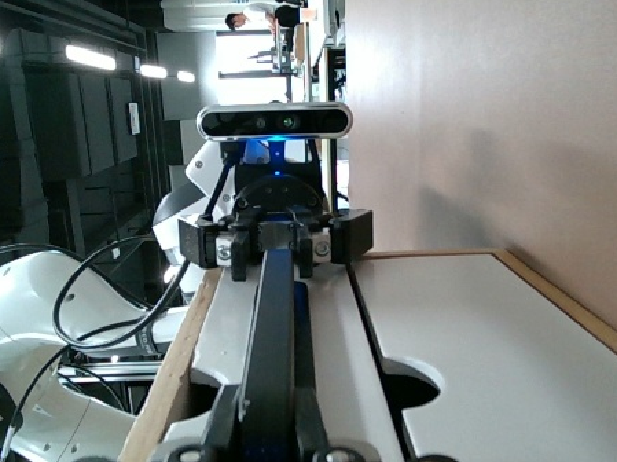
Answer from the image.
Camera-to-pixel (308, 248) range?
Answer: The camera is separated from pixel (308, 248) by 296 mm.
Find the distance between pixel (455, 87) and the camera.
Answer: The range from the camera to pixel (455, 87) is 471 mm.
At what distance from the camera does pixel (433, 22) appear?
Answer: From the lens, pixel (433, 22) is about 533 mm away.
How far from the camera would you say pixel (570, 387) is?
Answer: Along the camera's viewing axis, pixel (570, 387) is 193 mm out.
